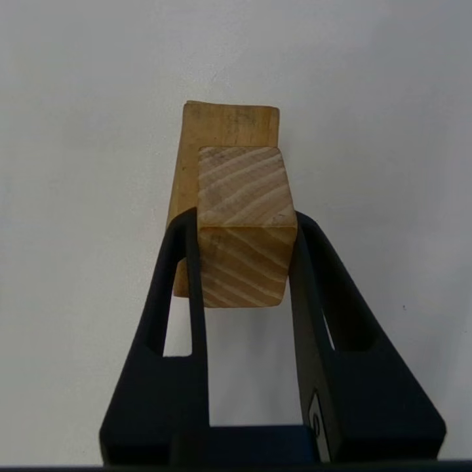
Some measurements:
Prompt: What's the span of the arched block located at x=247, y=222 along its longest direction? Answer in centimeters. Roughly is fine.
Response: 5

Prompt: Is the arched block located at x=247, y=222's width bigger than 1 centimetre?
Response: yes

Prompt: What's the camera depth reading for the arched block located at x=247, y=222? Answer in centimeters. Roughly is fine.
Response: 10

